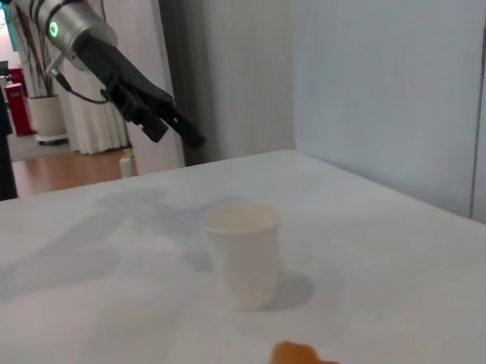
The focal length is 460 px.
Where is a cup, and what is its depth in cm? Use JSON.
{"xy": [243, 253], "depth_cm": 39.3}
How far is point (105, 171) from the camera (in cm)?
271.4
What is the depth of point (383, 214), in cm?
60.6
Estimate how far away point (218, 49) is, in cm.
162.5
